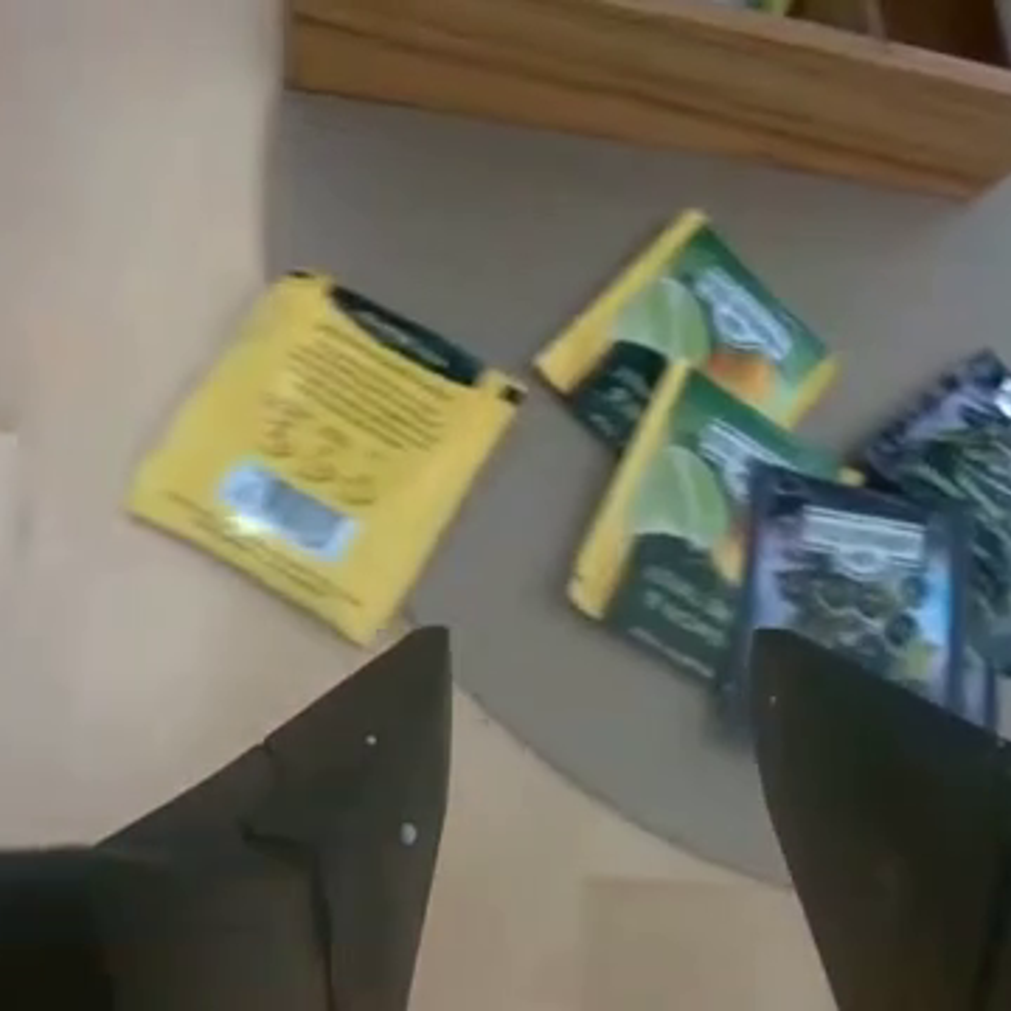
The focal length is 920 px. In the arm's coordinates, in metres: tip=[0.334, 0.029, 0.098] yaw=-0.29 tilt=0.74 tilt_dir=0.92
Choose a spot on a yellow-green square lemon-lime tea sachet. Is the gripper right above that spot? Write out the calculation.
Yellow-green square lemon-lime tea sachet: at (686, 310)
Where the gripper would land: (419, 737)
Gap right in the picture ≈ 0.070 m
Gap up in the picture ≈ 0.120 m
Picture right, in the arm's axes = (cos(yaw), sin(yaw)) = (cos(-0.29), sin(-0.29)) = (0.958, -0.286)
Picture up, in the arm's axes = (-sin(yaw), cos(yaw)) = (0.286, 0.958)
Move = gap right × picture right + gap up × picture up = 0.070 × (0.958, -0.286) + 0.120 × (0.286, 0.958) = (0.101, 0.095) m
Target = tip + move = (0.334, 0.029) + (0.101, 0.095) = (0.435, 0.124) m
Length of the move = √(0.101² + 0.095²) = 0.139 m
Lined up (within 0.02 m)? 0.139 ≥ 0.02, so no
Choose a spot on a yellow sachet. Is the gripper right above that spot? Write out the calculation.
Yellow sachet: at (304, 476)
Where the gripper would land: (419, 737)
Gap right in the picture ≈ -0.031 m
Gap up in the picture ≈ 0.058 m
Picture right, in the arm's axes = (cos(yaw), sin(yaw)) = (cos(-0.29), sin(-0.29)) = (0.958, -0.286)
Picture up, in the arm's axes = (-sin(yaw), cos(yaw)) = (0.286, 0.958)
Move = gap right × picture right + gap up × picture up = -0.031 × (0.958, -0.286) + 0.058 × (0.286, 0.958) = (-0.013, 0.064) m
Target = tip + move = (0.334, 0.029) + (-0.013, 0.064) = (0.321, 0.093) m
Length of the move = √((-0.013)² + 0.064²) = 0.065 m
Lined up (within 0.02 m)? 0.065 ≥ 0.02, so no
